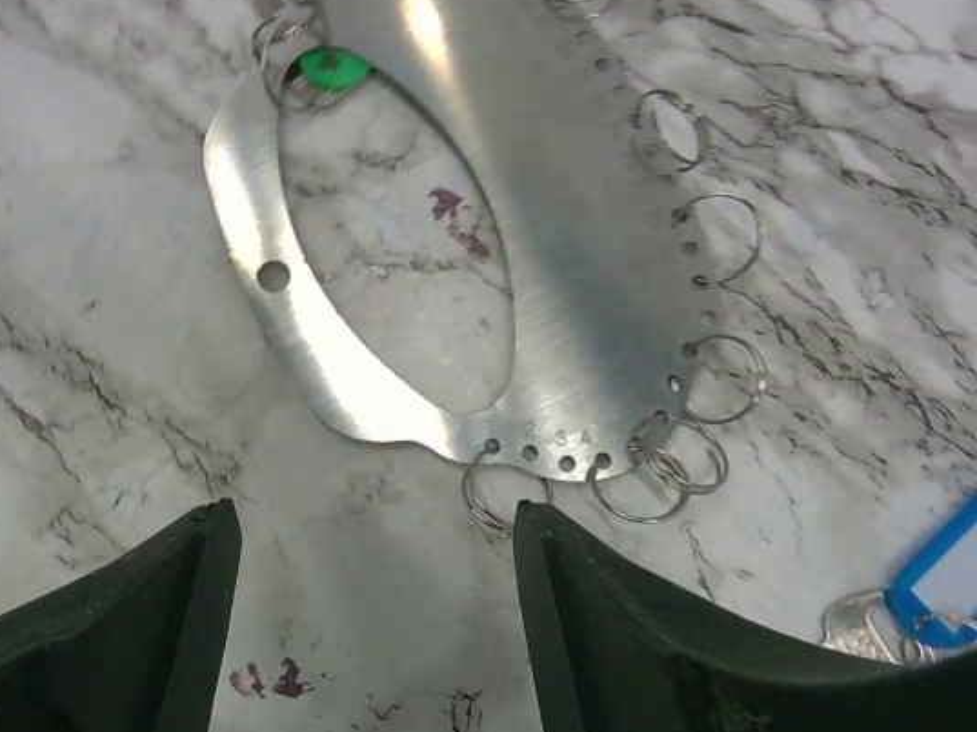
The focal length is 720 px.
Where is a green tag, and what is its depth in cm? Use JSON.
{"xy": [335, 70], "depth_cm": 20.8}
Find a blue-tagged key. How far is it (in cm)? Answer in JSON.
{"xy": [930, 598], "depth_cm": 16.8}
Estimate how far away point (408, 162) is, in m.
0.202
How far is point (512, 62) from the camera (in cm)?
20.3
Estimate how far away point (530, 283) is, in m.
0.193
